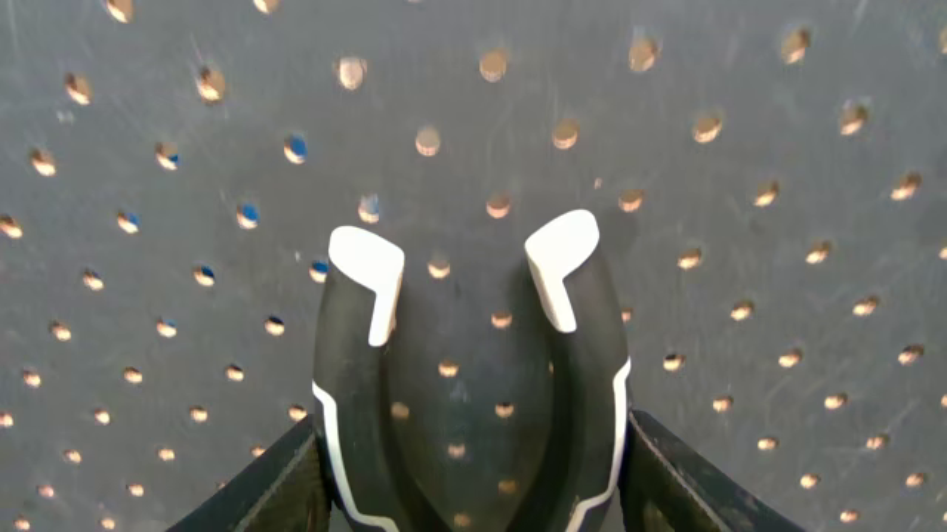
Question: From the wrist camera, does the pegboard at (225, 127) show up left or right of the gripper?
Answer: Left.

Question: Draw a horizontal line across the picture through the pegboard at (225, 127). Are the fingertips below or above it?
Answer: Below.

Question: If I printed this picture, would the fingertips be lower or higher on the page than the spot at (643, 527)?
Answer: Higher.

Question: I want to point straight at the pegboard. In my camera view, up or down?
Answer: Up.

